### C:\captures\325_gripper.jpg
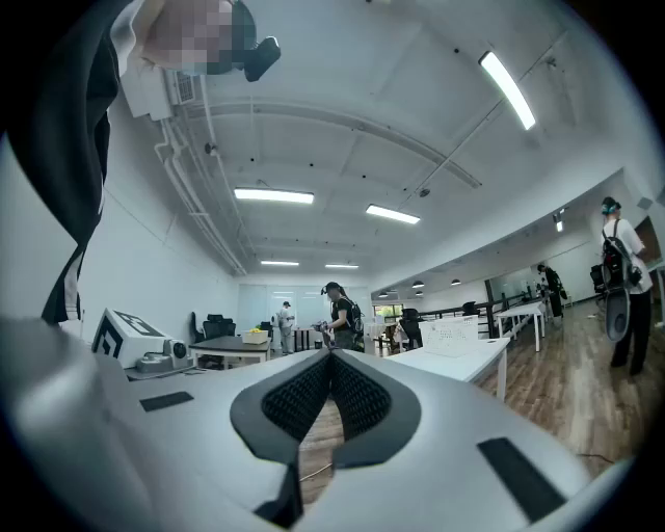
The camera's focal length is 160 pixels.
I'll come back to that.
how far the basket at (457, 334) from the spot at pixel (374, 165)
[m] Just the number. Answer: 2.95
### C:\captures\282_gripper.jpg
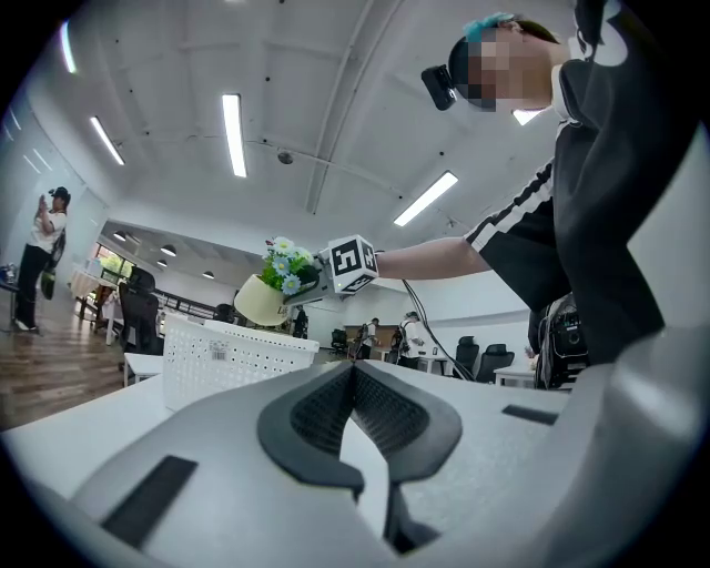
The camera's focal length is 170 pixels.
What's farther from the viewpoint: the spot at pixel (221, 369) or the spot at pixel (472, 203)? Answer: spot at pixel (472, 203)
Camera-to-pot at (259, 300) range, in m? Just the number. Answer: 0.30
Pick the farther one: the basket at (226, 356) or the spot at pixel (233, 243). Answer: spot at pixel (233, 243)
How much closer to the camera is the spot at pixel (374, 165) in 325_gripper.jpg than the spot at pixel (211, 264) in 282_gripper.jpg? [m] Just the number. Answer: 2.71
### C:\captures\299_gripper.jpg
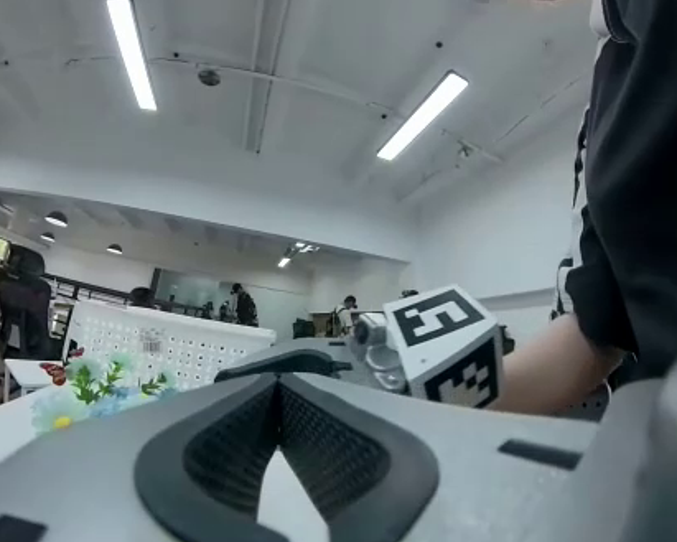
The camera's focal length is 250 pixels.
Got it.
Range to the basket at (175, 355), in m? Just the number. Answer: 0.30
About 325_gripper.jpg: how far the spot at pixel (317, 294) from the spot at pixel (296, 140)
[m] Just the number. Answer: 4.95
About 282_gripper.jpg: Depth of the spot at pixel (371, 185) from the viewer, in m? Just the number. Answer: 2.65
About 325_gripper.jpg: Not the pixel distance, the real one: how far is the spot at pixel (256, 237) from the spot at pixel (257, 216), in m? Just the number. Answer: 1.18
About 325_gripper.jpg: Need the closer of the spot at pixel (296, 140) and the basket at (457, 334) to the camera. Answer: basket at (457, 334)
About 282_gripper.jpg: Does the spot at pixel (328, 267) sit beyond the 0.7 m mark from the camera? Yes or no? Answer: No
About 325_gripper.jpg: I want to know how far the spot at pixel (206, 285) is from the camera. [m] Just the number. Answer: 3.28
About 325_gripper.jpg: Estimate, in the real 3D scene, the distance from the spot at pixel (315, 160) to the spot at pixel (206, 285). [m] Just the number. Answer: 3.78
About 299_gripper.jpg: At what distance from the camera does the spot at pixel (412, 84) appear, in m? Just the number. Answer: 2.25
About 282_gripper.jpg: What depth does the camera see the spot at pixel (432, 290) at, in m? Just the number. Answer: 3.48
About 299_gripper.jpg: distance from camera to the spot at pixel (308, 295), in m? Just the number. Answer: 5.70
